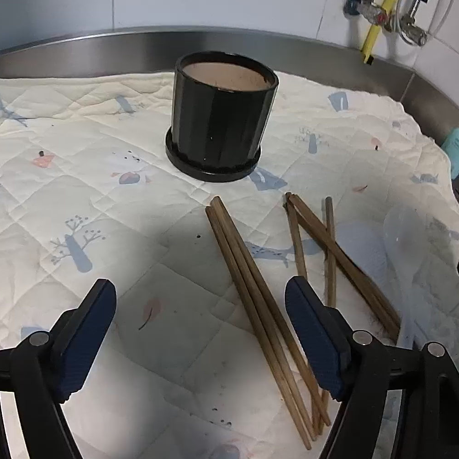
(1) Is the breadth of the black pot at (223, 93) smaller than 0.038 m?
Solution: Nope.
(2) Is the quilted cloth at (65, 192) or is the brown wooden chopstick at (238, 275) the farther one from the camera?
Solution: quilted cloth
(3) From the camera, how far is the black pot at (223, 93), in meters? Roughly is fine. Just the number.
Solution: 0.23
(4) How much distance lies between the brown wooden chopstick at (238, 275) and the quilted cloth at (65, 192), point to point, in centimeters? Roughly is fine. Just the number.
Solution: 19
